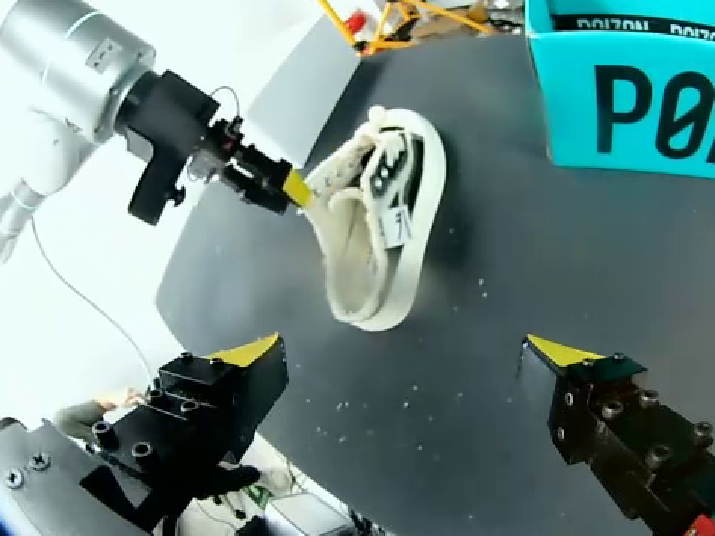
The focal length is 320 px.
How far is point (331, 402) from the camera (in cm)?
29.2
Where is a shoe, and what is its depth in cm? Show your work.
Position in the image: (375, 212)
Edge pixels: (309, 200), (429, 231)
Apparent span = sqrt((429 - 309)**2 + (231 - 200)**2) = 124 px
True span ~ 12.1 cm
Distance = focal length * true span / apparent span = 320 * 12.1 / 124 = 31.2 cm
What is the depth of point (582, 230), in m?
0.259
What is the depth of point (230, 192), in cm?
60.7
